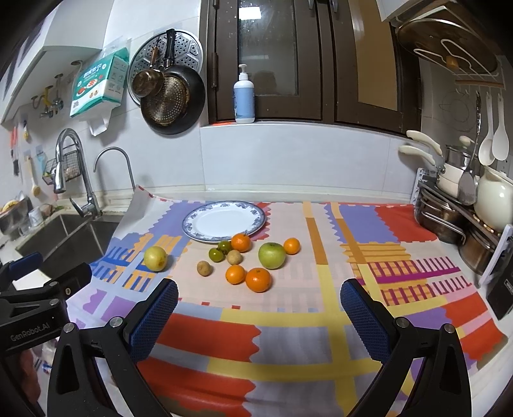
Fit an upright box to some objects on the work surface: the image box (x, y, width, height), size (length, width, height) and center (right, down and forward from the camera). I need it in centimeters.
1. orange tangerine: [245, 268, 27, 25], [4.1, 2.5, 3.3], [0.3, 11.8, 30.0] cm
2. orange tangerine: [225, 265, 21, 20], [2.7, 2.7, 2.6], [-3.5, 11.5, 31.8] cm

